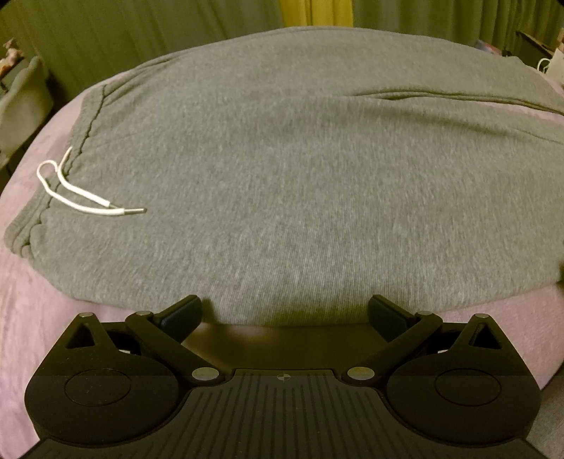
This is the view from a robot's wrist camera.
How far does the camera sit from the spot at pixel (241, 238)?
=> About 191 mm
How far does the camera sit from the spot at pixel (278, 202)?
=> About 202 mm
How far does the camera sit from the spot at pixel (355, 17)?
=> About 916 mm
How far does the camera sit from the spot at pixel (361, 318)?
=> About 158 mm
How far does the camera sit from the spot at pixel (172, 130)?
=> About 257 mm
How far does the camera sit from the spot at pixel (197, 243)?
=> About 192 mm
